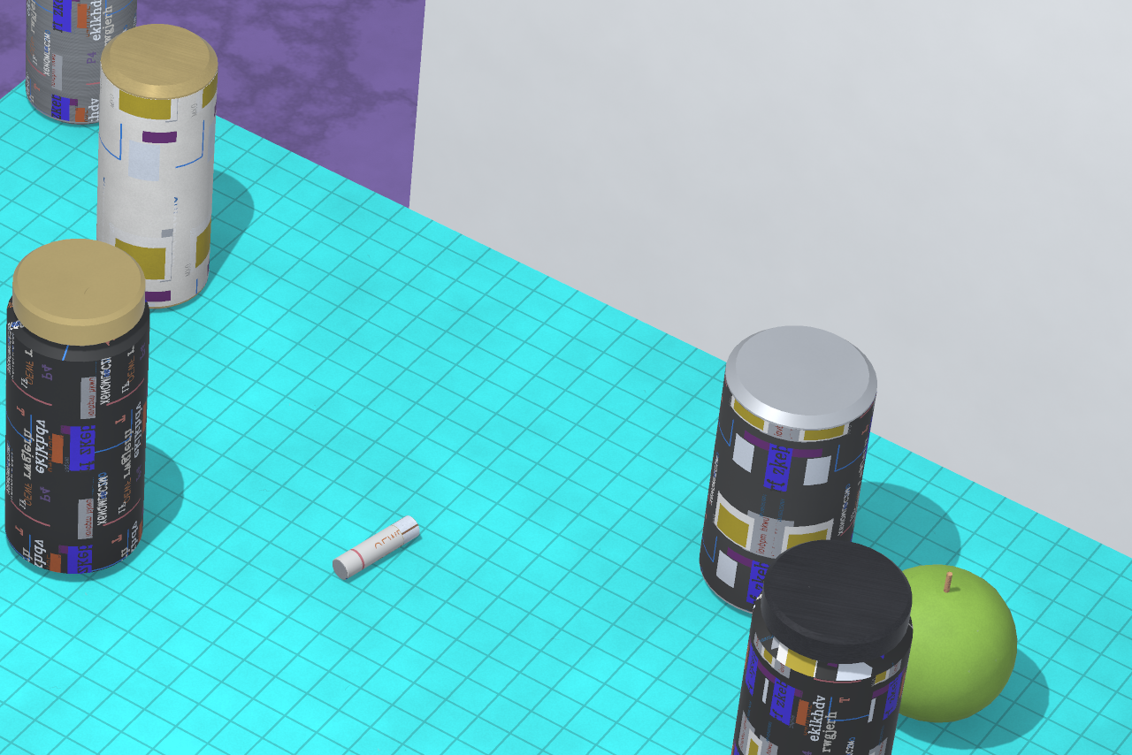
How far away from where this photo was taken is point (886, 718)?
6.573ft

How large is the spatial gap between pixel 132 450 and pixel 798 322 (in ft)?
2.410

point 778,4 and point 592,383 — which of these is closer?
point 592,383

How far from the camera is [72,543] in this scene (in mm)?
2142

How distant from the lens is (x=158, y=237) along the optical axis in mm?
2263

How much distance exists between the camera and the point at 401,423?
225.4cm

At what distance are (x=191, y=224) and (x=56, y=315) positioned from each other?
0.214m

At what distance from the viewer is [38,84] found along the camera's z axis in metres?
2.382

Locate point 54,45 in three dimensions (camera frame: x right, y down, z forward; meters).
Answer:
(-0.246, -0.159, 2.359)

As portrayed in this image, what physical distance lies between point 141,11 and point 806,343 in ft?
5.788

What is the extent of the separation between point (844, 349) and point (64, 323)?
1.111 feet

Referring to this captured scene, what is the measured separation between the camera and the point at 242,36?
149.93 inches

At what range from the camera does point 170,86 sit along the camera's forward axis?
220.9cm

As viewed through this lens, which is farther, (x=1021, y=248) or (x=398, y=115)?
(x=398, y=115)

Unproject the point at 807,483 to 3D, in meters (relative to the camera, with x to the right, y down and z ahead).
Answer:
(0.104, 0.046, 2.119)

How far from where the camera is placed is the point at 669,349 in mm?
2307

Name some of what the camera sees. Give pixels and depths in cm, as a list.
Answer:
- can [158, 156]: 223.1 cm

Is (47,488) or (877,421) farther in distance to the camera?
(877,421)
